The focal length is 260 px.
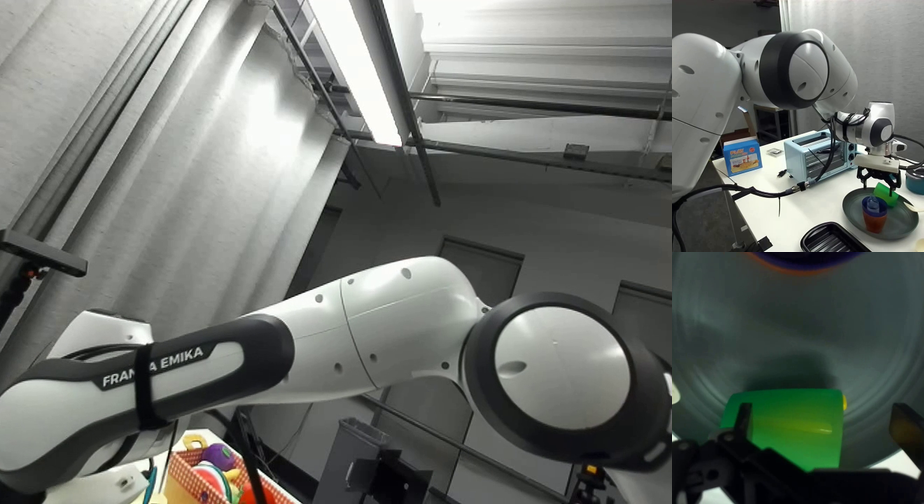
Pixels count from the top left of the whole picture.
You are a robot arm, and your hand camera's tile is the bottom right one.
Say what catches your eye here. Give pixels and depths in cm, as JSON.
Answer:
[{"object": "green cup", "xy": [787, 419], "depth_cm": 17.1}, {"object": "plate", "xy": [773, 322], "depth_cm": 20.6}]

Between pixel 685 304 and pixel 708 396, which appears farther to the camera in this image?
pixel 708 396

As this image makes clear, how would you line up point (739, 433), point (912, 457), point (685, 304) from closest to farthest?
1. point (739, 433)
2. point (912, 457)
3. point (685, 304)

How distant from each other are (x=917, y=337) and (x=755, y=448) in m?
0.171

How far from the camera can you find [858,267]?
19.8 cm

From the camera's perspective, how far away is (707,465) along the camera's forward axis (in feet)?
0.354

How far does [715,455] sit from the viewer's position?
0.108 meters

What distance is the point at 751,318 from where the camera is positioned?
20.3cm

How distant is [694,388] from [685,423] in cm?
3.0

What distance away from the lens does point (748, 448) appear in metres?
0.103

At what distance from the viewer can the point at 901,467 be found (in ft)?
0.869

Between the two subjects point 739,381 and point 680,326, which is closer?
point 680,326

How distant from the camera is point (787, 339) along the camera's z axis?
0.211 metres

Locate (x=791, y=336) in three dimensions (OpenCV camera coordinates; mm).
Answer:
(-6, -34, 211)

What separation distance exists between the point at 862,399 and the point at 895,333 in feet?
0.202

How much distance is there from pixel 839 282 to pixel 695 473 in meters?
0.166

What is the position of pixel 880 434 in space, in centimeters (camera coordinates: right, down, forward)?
(7.3, 5.0, 23.8)

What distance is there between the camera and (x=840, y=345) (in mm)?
217
